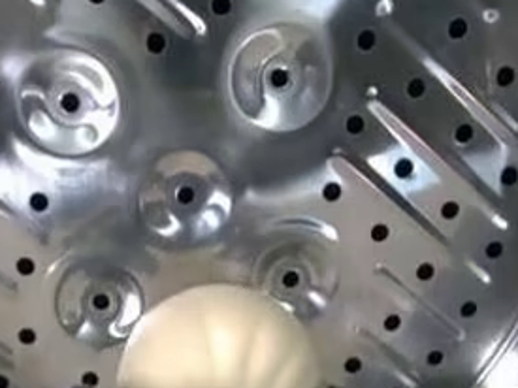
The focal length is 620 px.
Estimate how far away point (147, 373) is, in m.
0.24
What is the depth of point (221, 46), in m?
0.21
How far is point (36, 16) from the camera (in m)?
0.20
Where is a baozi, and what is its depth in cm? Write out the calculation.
Location: (217, 368)
Opposite edges: (117, 371), (319, 371)
Apparent size = 319 - 117 = 202 px
True size: about 7.9 cm
Distance = focal length * true size / apparent size = 620 * 7.9 / 202 = 24.2 cm
